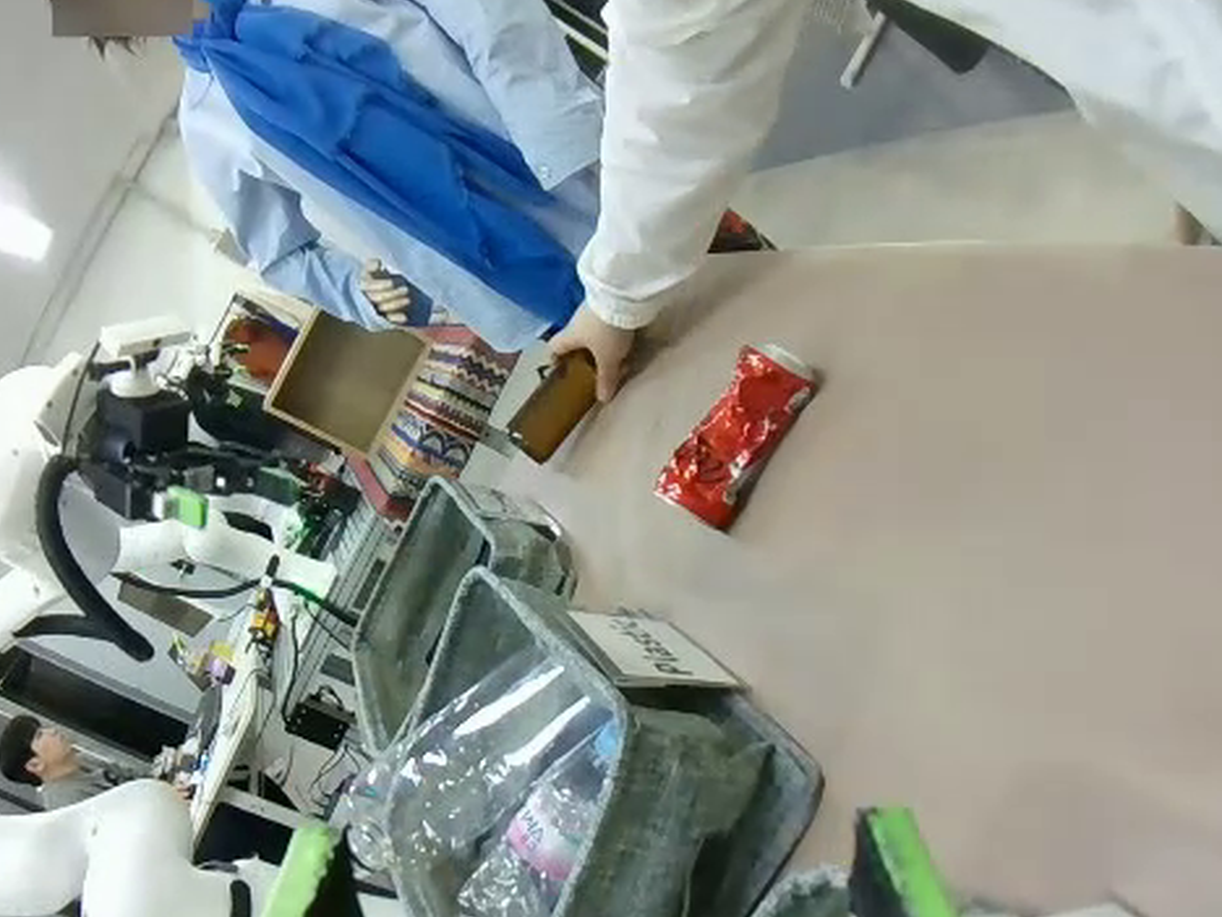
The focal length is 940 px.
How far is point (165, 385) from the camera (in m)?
0.70
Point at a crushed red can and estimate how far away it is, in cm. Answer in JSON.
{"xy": [708, 474], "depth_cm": 60.5}
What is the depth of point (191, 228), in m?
5.79
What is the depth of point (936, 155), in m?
2.06
